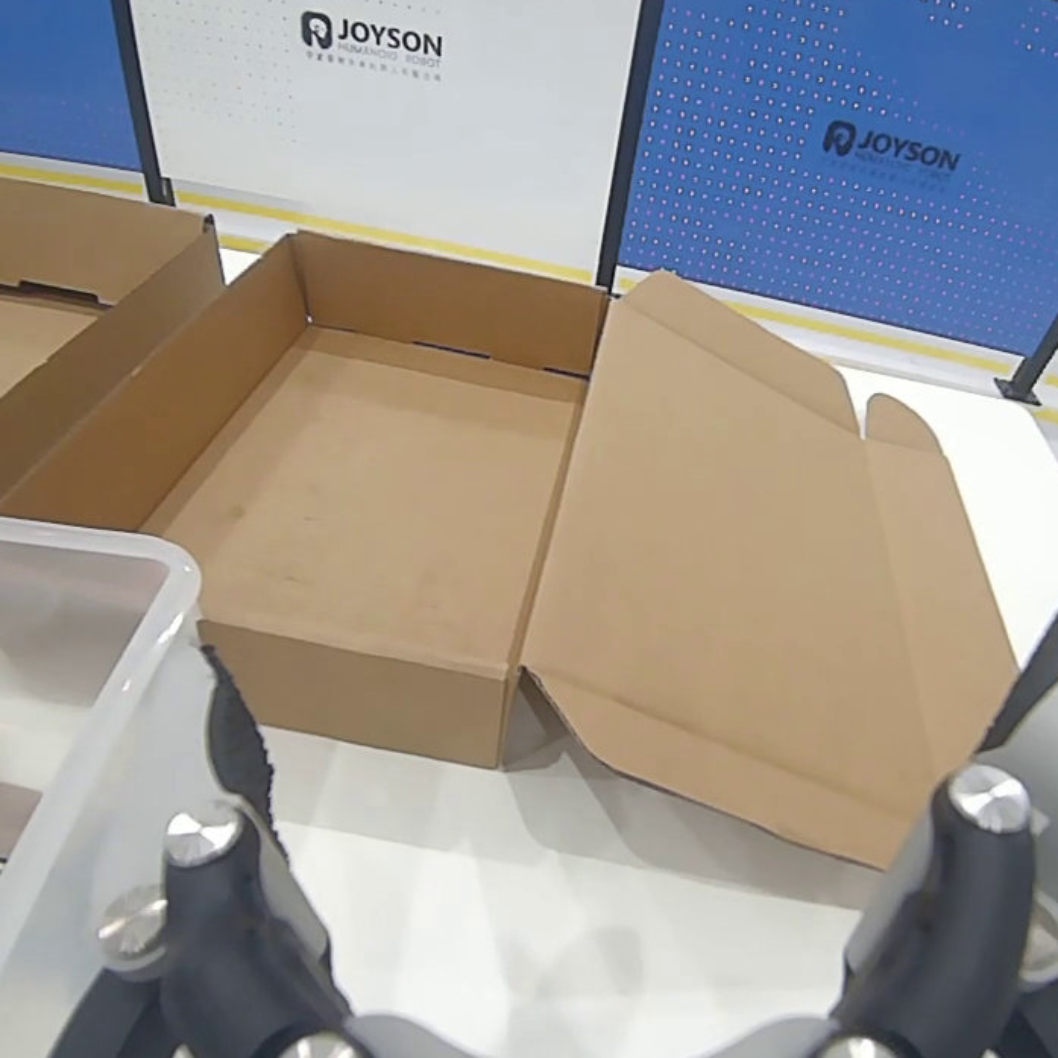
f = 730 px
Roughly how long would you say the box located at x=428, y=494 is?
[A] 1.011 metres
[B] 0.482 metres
B
